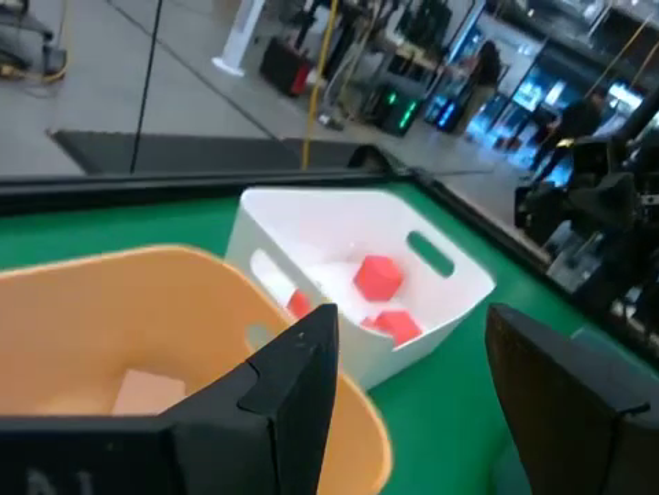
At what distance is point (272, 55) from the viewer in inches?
168.40

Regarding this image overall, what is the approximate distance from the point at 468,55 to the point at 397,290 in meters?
5.11

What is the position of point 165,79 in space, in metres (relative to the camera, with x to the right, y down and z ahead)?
(-1.117, -1.152, 3.145)

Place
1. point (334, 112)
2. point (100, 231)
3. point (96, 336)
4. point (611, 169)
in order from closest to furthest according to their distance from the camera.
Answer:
point (96, 336)
point (100, 231)
point (611, 169)
point (334, 112)

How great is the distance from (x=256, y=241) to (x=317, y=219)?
0.314ft

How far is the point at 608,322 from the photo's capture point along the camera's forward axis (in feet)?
2.09

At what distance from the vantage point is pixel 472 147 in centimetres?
520.0

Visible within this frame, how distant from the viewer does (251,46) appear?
4.52 m

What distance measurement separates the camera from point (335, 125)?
414.7 centimetres

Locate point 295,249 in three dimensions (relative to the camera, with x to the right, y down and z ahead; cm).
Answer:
(-2.6, 0.2, 36.1)

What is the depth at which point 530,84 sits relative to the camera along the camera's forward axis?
4758 mm

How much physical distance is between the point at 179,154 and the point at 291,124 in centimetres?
141.6

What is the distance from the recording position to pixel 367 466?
175 millimetres

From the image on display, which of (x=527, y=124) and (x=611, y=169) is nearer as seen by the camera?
(x=611, y=169)

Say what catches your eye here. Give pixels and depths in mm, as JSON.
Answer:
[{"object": "white bin", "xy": [455, 297], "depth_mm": 388}, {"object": "tan block", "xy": [151, 392], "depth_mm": 236}, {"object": "orange bin", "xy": [132, 323], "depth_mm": 231}]

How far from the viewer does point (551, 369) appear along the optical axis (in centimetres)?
7.0

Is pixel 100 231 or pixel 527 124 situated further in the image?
pixel 527 124

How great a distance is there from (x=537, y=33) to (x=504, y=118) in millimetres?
926
